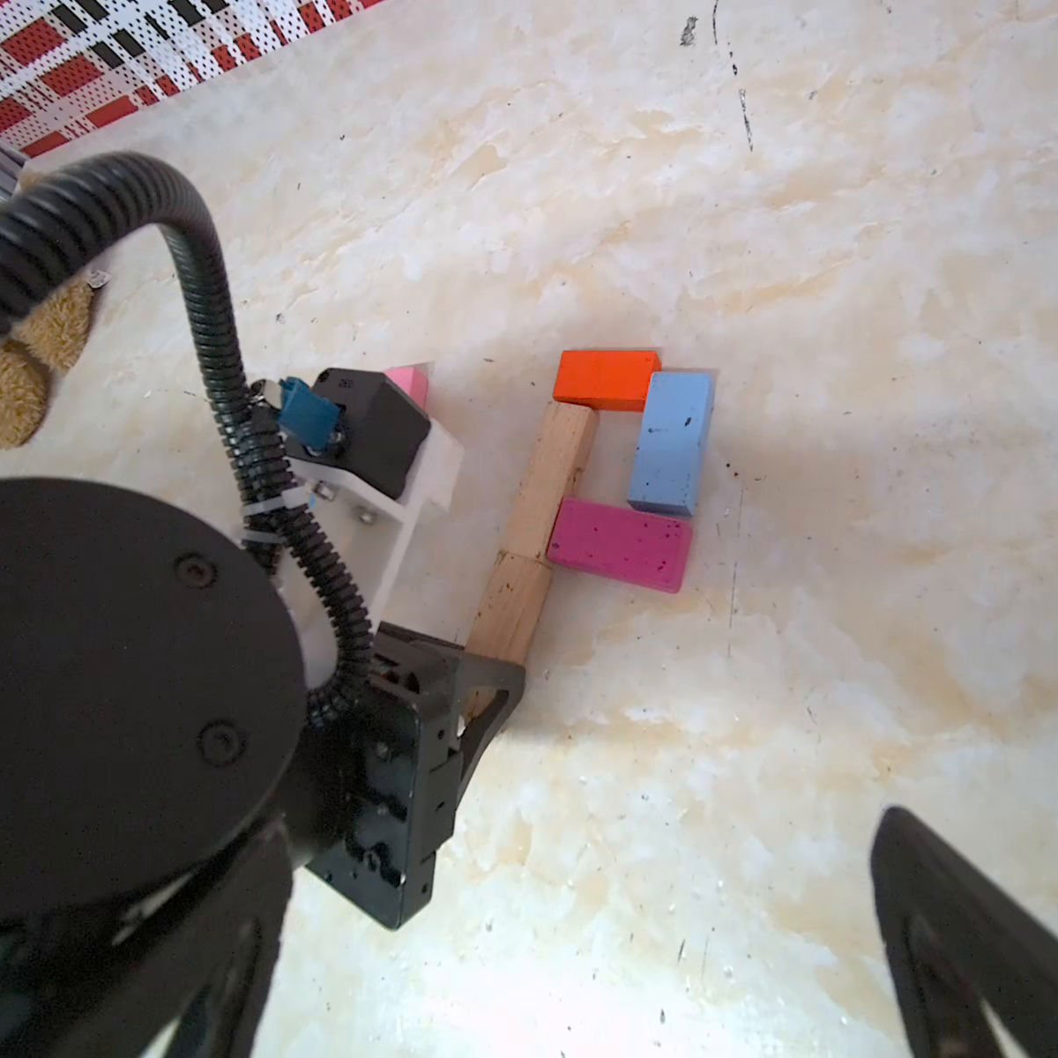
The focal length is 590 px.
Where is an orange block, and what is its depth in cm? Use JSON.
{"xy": [601, 376], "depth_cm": 29.3}
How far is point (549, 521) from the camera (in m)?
0.280
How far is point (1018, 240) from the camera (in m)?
0.252
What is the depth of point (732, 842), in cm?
22.6
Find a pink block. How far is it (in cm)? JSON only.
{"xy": [613, 541], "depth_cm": 26.4}
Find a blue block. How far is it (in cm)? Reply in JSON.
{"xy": [678, 398], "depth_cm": 27.3}
